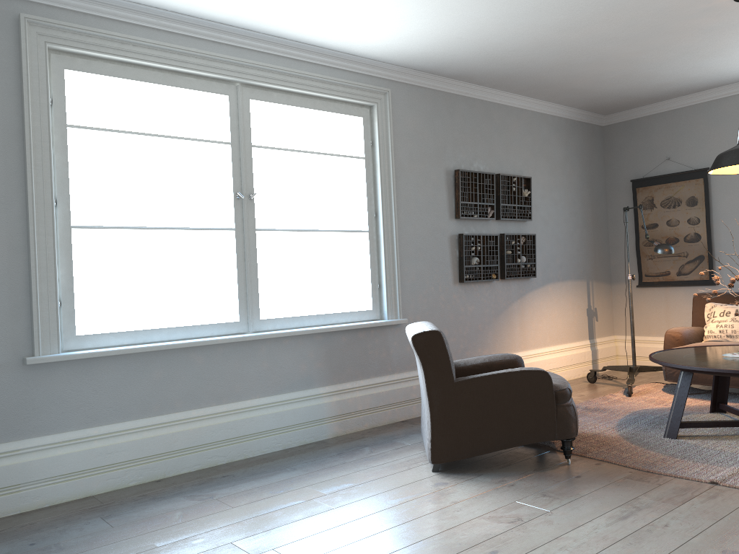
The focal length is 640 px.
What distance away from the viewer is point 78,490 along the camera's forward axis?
340 cm

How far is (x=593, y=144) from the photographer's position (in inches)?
271

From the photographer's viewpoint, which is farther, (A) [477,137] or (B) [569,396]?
(A) [477,137]

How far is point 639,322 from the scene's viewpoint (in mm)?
6762

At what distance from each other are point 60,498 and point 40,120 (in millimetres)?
1988

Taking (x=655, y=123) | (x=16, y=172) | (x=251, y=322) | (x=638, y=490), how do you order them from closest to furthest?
(x=638, y=490)
(x=16, y=172)
(x=251, y=322)
(x=655, y=123)

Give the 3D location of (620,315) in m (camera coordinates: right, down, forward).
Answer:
(2.72, 0.46, 6.93)

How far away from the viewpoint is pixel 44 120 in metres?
3.39

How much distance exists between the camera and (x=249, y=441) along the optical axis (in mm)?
4059

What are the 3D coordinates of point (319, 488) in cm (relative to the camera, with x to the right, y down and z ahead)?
(-26, 114, 337)

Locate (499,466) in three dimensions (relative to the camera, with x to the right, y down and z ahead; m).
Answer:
(0.73, 1.09, 3.60)

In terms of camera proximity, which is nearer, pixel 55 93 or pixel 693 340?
pixel 55 93

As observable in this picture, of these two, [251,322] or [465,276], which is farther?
[465,276]

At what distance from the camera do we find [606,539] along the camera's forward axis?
2548mm

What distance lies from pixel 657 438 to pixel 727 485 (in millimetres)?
912

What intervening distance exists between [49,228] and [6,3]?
3.87 ft

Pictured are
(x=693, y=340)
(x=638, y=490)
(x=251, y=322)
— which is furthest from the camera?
(x=693, y=340)

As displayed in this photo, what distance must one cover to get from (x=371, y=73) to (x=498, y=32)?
1010 mm

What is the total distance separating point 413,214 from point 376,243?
0.42 meters

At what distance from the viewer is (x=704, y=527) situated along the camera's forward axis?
8.60 feet

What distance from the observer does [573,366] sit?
6.40 m

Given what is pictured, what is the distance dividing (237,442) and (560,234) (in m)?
3.93

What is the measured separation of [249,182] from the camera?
4.23 m
